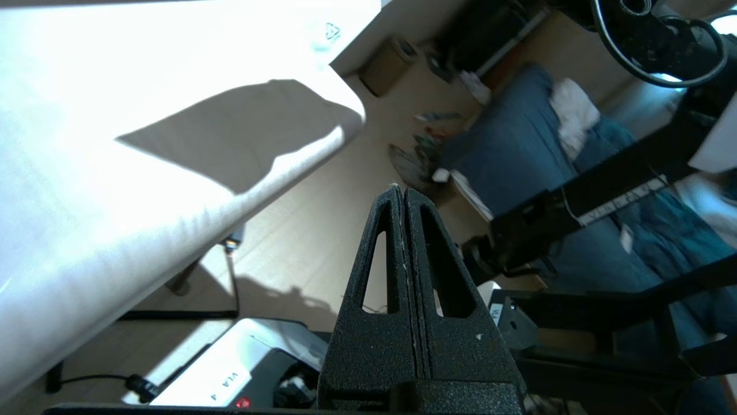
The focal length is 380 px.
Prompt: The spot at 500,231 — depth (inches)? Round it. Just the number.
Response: 26

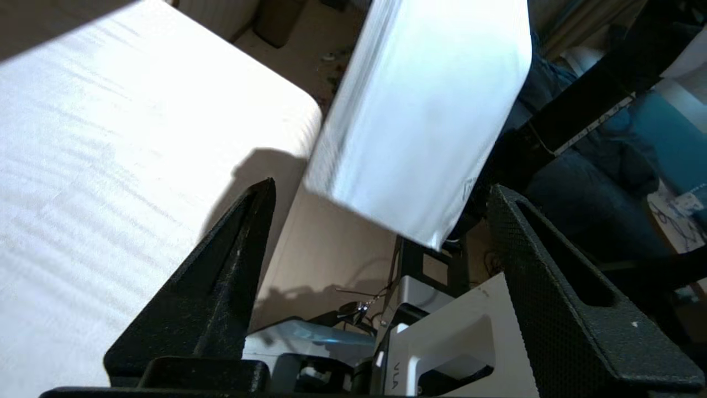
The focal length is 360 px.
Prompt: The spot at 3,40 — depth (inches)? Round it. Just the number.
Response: 9

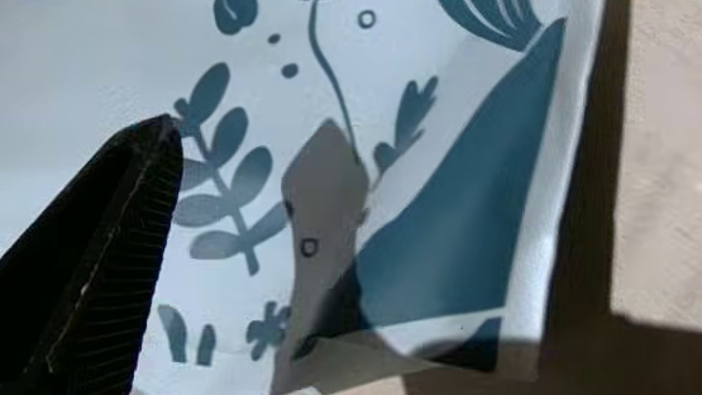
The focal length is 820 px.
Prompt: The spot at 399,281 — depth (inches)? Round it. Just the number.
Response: 5

